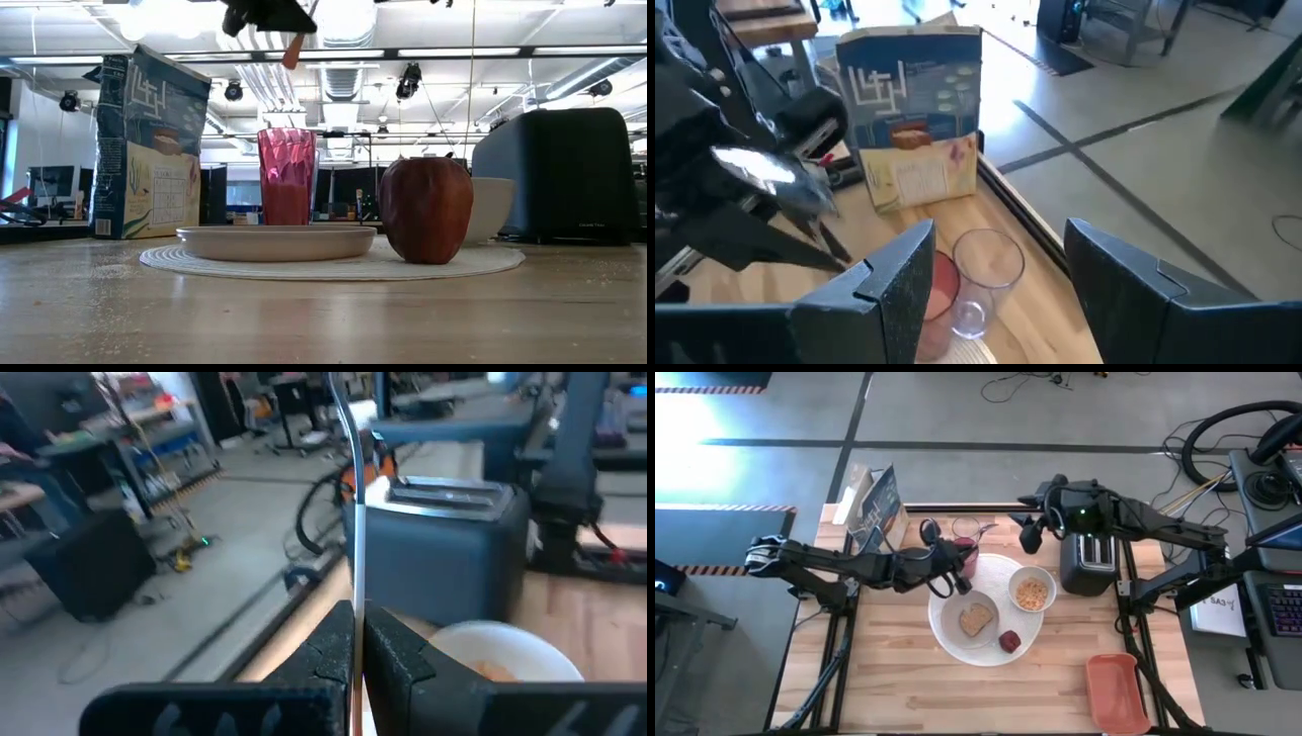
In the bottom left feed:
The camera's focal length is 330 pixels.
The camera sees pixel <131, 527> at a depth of 2.404 meters.
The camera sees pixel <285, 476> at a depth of 4.141 meters.
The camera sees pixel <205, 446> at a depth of 5.106 meters.
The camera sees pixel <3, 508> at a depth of 2.000 meters.
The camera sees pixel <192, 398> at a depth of 4.812 meters.
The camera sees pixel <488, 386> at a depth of 1.114 meters.
